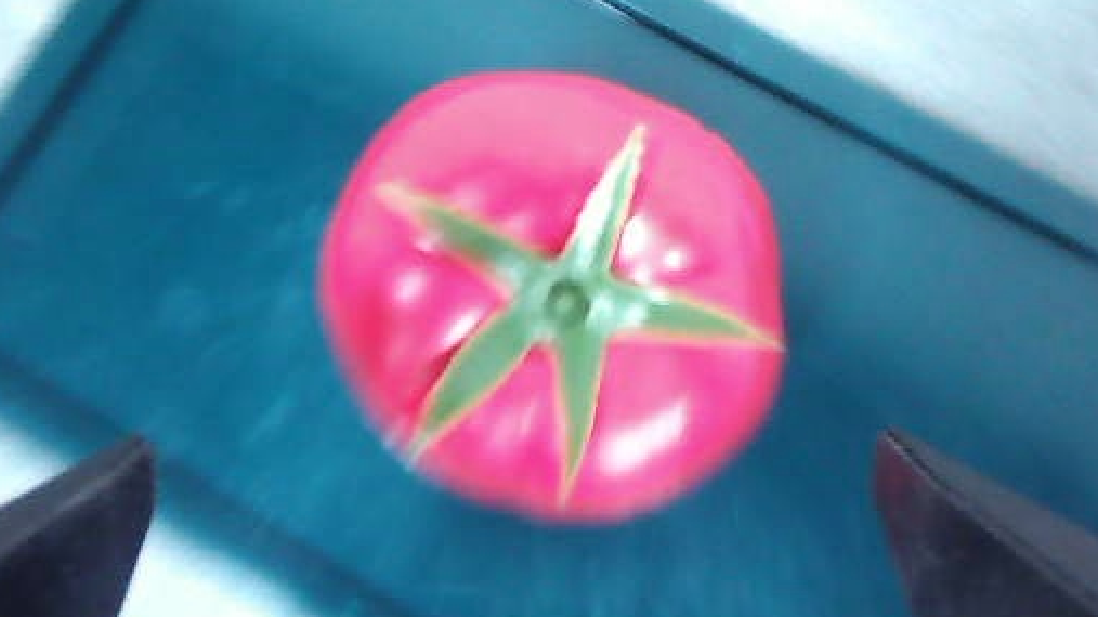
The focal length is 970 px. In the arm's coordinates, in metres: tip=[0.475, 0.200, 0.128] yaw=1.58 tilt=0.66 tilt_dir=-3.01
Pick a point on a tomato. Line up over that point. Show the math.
Tomato: pixel (551, 295)
Where the gripper would land: (534, 474)
Error right in the image ≈ 0.002 m
Error up in the image ≈ 0.026 m
Image right, in the arm's axes = (cos(yaw), sin(yaw)) = (cos(1.58), sin(1.58)) = (-0.009, 1.000)
Image up, in the arm's axes = (-sin(yaw), cos(yaw)) = (-1.000, -0.009)
Move = error right × image right + error up × image up = 0.002 × (-0.009, 1.000) + 0.026 × (-1.000, -0.009) = (-0.026, 0.002) m
New position = tip + move = (0.475, 0.200) + (-0.026, 0.002) = (0.449, 0.202) m
Distance to move = √((-0.026)² + 0.002²) = 0.026 m
Lined up before moving (within 0.02 m)? 0.026 ≥ 0.02, so no
